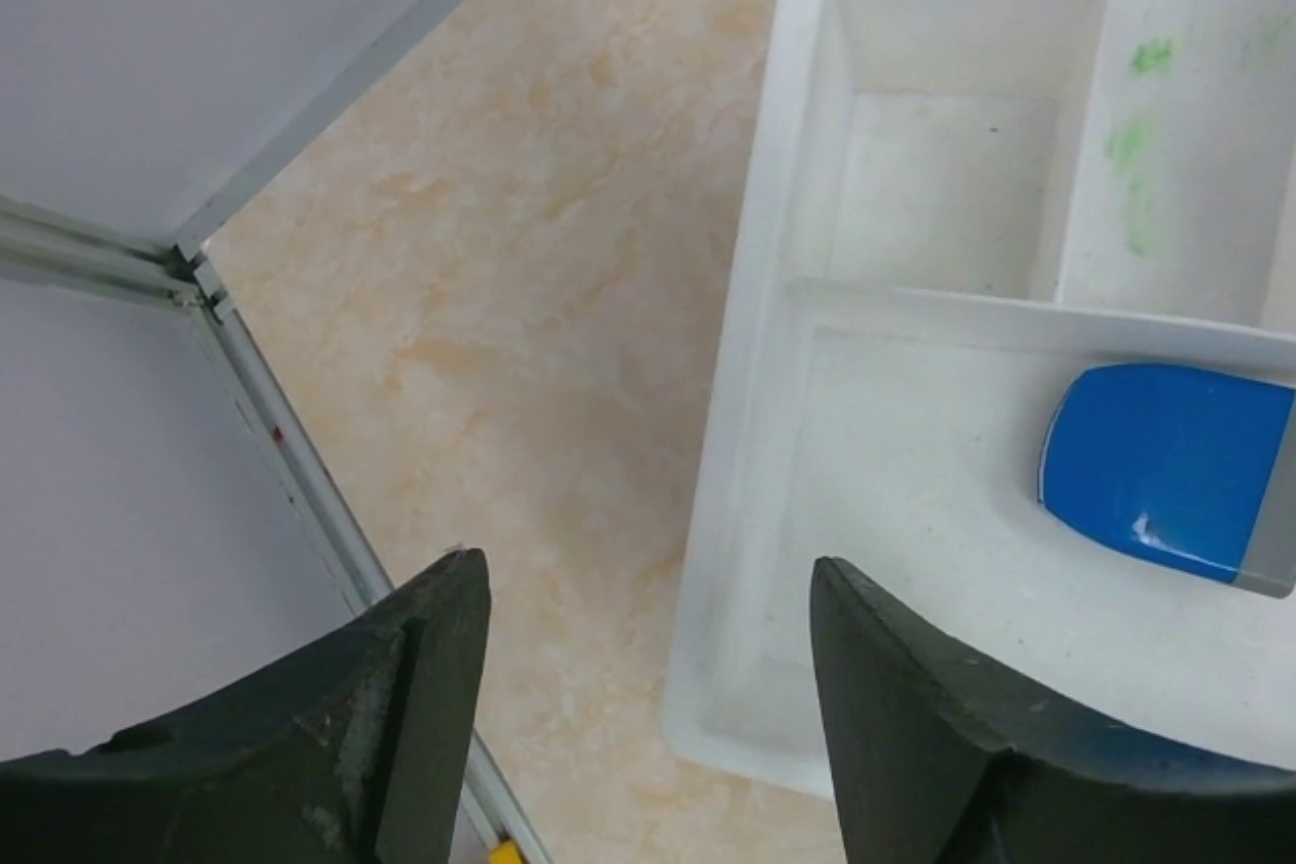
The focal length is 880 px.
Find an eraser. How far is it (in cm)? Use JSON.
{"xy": [1189, 451], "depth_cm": 18.4}
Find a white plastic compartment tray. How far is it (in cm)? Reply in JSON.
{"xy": [954, 202], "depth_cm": 22.1}
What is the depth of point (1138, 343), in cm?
17.7
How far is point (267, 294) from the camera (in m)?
0.532
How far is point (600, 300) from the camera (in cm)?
46.7
